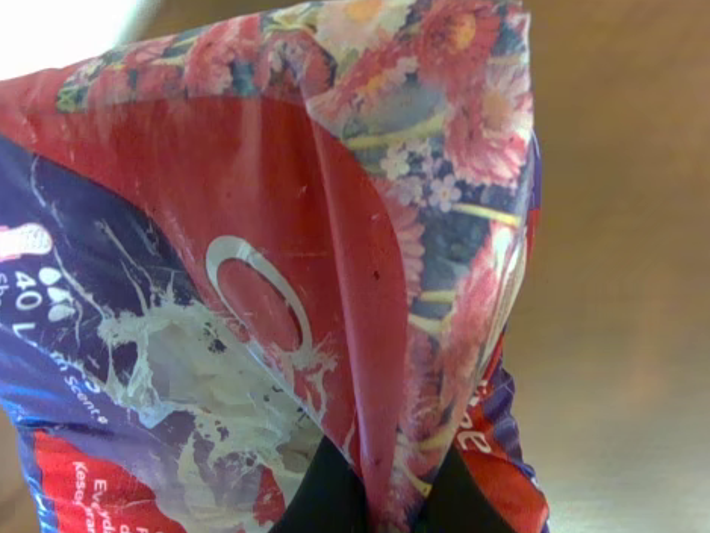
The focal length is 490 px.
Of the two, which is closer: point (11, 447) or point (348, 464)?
point (348, 464)

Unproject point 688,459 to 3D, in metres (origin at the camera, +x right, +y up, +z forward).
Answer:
(0.149, -0.087, 0.213)

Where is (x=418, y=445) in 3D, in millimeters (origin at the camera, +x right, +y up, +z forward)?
(9, -25, 67)

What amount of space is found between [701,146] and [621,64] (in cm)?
5.3

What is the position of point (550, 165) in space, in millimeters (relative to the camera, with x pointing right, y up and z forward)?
(96, 49, 236)

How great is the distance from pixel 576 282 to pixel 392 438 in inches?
7.57

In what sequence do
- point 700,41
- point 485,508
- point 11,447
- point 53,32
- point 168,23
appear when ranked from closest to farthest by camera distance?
point 485,508 → point 700,41 → point 53,32 → point 168,23 → point 11,447

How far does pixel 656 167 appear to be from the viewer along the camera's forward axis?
22.2 centimetres

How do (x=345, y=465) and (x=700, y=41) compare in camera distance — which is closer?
(x=345, y=465)

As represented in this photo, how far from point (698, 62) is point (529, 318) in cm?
14.2

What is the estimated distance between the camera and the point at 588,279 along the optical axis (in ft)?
0.751

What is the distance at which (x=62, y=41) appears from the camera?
27.1 cm

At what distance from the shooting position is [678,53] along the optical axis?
22.1 cm

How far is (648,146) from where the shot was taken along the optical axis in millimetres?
223

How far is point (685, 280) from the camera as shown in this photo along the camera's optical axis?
0.710 ft

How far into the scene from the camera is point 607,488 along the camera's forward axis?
223 millimetres

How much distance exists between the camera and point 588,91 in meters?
0.233

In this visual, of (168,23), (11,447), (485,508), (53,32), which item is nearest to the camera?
(485,508)

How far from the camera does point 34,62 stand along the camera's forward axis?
0.266m

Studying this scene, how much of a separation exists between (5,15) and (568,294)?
0.303 metres

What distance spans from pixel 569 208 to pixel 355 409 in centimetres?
19.8

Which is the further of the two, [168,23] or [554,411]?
[168,23]

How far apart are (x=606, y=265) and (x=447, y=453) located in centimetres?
19.1
